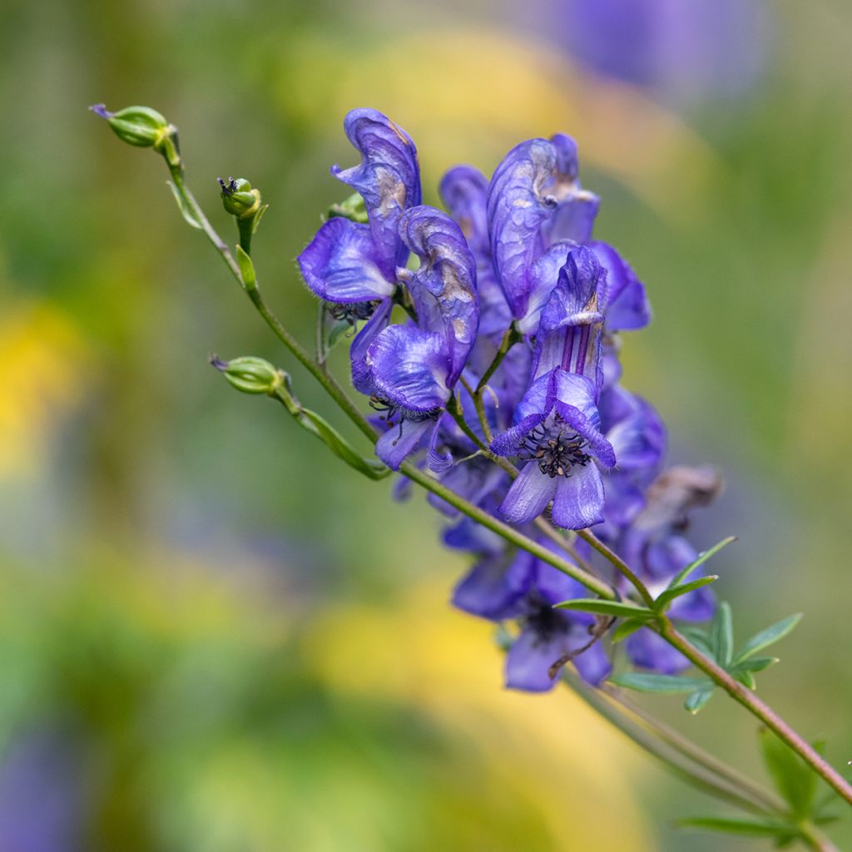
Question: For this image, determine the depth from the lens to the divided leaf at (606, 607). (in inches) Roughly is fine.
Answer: 10 inches

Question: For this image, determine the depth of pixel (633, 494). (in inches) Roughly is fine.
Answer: 12 inches

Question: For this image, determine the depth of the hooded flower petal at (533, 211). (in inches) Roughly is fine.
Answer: 11 inches

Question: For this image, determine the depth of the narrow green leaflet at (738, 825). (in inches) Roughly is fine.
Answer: 11 inches

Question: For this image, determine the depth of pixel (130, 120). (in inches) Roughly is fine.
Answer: 10 inches

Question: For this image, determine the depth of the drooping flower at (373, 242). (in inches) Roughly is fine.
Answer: 11 inches

